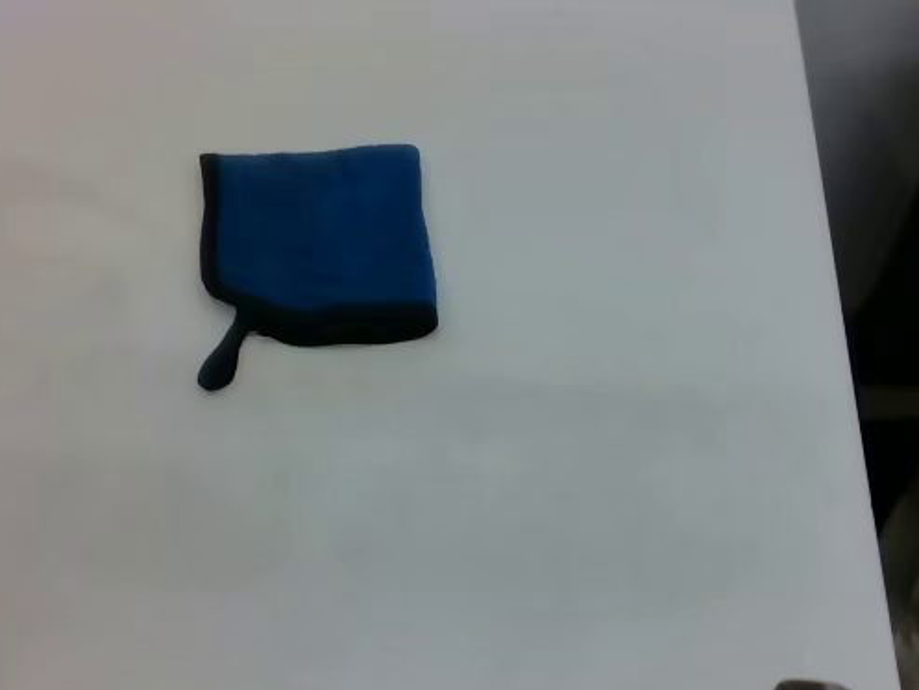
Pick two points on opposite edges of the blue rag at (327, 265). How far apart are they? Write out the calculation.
Actual span ≈ 11.3 cm
Edges: (202, 272), (431, 260)
Span in pixels = sqrt((431 - 202)^2 + (272 - 260)^2) = 229 px
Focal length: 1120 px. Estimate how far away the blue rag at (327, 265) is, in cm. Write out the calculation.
Distance = focal length * actual span / span in pixels = 1120 * 11.3 / 229 = 55.3 cm
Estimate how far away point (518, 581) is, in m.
0.49
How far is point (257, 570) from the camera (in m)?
0.49
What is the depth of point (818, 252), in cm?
59.1
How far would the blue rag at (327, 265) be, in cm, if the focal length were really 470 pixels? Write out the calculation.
Distance = focal length * actual span / span in pixels = 470 * 11.3 / 229 = 23.2 cm
